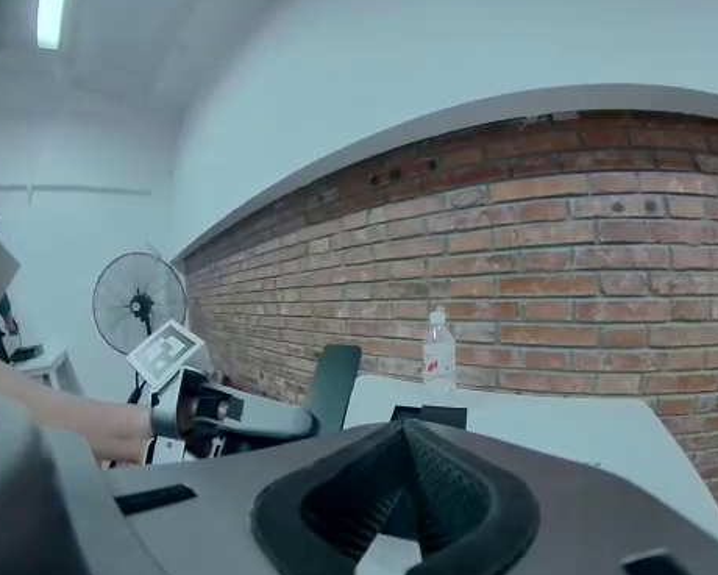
- farther from camera (the spot at (573, 178) vs the spot at (259, 107)): The spot at (259, 107).
- camera proximity the spot at (622, 346) vs the spot at (256, 202): The spot at (622, 346).
- camera-to-spot at (322, 342) distance: 91.2 cm.
- direct distance the spot at (622, 346)–the spot at (322, 342): 94.0 cm.
